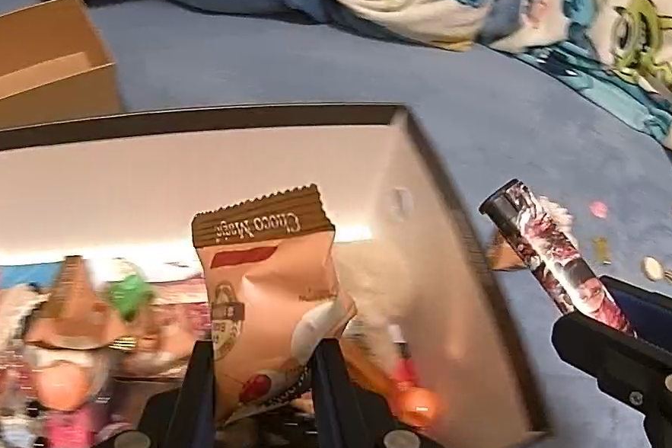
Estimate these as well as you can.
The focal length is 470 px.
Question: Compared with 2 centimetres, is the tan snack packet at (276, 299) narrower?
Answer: Nope

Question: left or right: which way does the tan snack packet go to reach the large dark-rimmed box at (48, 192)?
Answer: Left

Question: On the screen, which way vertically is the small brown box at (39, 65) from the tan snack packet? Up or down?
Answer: Up

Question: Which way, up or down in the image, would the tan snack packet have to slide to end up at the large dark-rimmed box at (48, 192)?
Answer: Up

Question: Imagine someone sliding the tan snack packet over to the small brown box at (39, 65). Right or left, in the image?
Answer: Left

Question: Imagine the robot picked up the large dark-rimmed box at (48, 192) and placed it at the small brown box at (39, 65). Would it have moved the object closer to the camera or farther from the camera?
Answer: Farther

